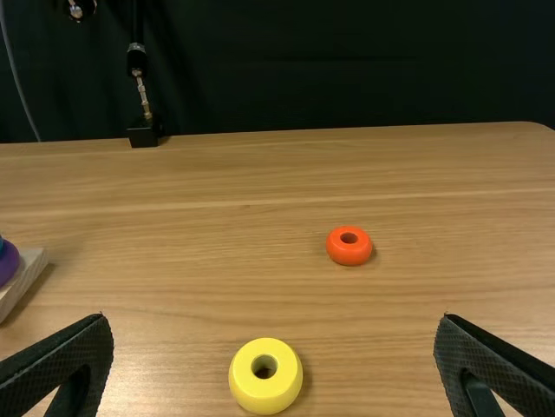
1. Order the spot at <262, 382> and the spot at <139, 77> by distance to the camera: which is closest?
spot at <262, 382>
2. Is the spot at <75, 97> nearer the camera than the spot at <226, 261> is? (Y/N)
N
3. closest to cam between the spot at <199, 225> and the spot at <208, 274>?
spot at <208, 274>
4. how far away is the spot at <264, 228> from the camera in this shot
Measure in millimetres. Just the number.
376
